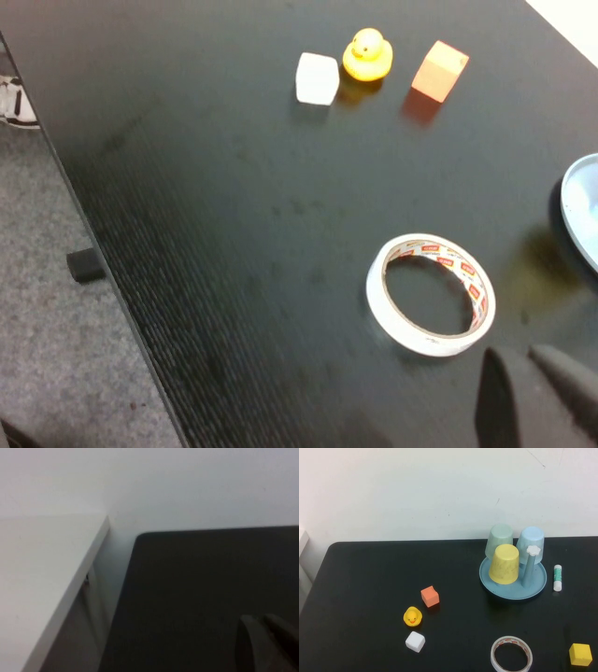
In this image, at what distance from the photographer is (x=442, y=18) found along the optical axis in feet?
1.996

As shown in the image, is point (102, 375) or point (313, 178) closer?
point (313, 178)

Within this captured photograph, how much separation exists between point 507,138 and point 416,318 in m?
0.227

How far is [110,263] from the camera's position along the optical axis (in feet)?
1.187

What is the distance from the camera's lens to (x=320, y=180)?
0.441 meters

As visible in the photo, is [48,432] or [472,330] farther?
[48,432]

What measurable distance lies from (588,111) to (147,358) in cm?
49.6

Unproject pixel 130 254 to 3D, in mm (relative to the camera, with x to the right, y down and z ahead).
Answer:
(-105, 15, 369)

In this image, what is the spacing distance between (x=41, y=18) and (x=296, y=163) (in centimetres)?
24.4

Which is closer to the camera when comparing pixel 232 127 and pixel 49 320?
pixel 232 127

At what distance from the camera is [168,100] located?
45.1 centimetres

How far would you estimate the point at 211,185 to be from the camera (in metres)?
0.414

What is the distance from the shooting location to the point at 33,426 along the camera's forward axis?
1.007 m

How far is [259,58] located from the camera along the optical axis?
50.4 cm

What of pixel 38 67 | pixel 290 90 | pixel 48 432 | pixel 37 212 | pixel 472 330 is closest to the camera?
pixel 472 330

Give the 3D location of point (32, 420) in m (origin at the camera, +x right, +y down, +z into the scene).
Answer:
(-0.461, 0.338, 1.011)

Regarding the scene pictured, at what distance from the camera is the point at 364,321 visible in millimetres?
381

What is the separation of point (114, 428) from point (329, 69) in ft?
2.714

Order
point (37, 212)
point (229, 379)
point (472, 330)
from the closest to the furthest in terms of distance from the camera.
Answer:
1. point (229, 379)
2. point (472, 330)
3. point (37, 212)

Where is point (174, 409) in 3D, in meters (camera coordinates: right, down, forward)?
(-0.067, 0.101, 0.322)

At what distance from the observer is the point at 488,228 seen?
455 millimetres

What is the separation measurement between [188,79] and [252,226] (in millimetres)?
150

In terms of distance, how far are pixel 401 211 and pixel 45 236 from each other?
0.986 metres
